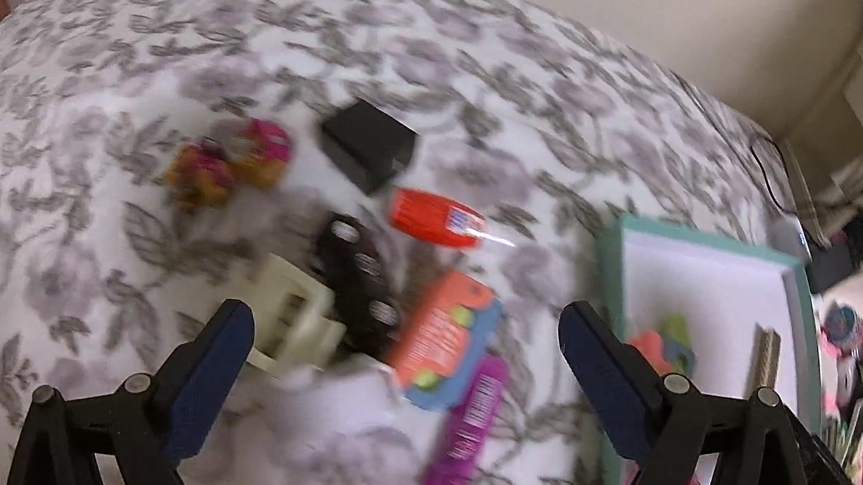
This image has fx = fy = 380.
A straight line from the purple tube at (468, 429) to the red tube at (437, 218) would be 0.114 m long.
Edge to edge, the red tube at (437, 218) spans 0.027 m.
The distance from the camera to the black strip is 0.173 m.
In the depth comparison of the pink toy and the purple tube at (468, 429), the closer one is the purple tube.
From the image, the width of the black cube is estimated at 0.057 m.
